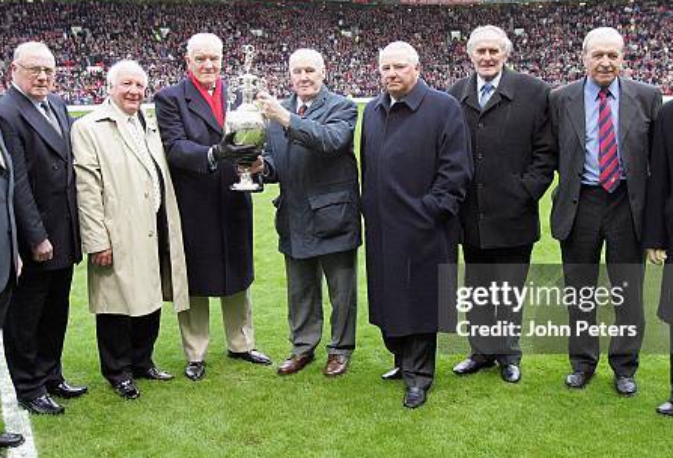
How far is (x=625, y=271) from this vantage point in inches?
188

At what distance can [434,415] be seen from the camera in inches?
185

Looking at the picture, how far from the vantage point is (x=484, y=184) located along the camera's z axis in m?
4.98

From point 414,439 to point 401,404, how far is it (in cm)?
51

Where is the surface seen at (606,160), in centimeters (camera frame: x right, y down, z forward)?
(164, -42, 466)

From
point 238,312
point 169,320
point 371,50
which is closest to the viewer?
point 238,312

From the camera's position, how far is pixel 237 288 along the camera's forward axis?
539 cm

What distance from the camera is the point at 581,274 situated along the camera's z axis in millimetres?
4943

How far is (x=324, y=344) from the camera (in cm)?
612

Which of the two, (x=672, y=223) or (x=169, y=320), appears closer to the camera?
(x=672, y=223)

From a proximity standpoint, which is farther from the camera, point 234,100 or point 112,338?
point 234,100

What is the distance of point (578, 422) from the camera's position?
14.8 ft

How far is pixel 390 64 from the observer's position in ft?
15.4

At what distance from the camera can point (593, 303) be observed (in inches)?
199

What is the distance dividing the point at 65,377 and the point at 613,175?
3909 mm

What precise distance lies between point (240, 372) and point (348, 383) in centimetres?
79

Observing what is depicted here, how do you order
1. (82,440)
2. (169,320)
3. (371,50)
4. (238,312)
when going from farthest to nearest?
(371,50)
(169,320)
(238,312)
(82,440)

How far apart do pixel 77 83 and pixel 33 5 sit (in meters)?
11.2

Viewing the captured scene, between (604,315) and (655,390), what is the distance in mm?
568

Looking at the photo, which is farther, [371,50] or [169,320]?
[371,50]

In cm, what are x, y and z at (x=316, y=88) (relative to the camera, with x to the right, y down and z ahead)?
(-13, -92, 506)

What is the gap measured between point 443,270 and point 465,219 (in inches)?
17.0

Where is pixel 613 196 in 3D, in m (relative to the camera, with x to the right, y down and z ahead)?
(1.70, -0.20, 4.72)
